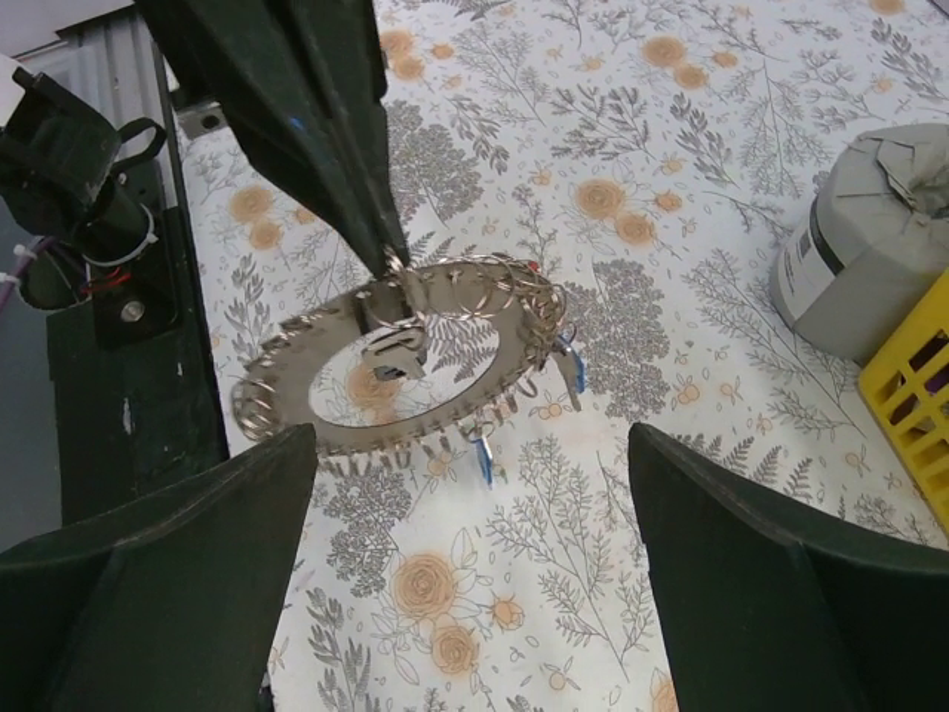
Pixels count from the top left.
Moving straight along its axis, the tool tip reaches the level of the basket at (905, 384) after 12.6 cm.
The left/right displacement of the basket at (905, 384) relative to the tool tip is 25.2 cm to the right.
